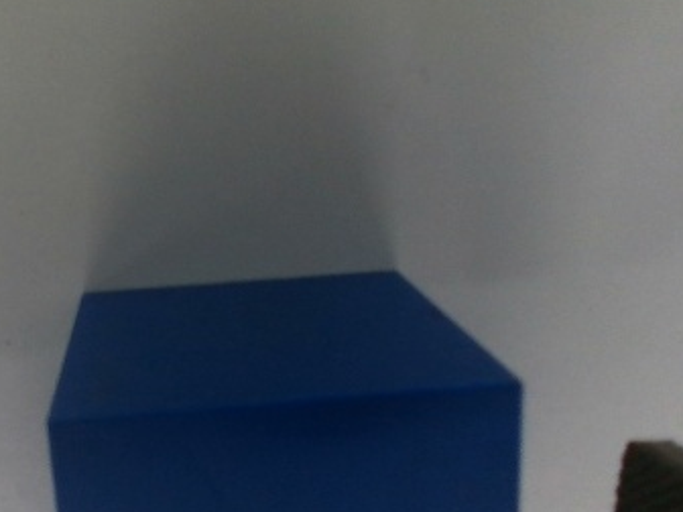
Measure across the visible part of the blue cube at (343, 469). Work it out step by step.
Real size ~ 5.4 cm
Opposite edges: (53, 469), (517, 469)
Size in the image = 517 - 53 = 464 px
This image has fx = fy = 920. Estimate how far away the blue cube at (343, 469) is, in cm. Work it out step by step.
Depth = focal length * real size / size in the image = 920 * 5.4 / 464 = 10.7 cm
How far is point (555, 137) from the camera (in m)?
0.148
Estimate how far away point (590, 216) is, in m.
0.152
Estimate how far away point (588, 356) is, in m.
0.160
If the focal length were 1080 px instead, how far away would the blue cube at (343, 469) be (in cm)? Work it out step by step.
Depth = focal length * real size / size in the image = 1080 * 5.4 / 464 = 12.6 cm
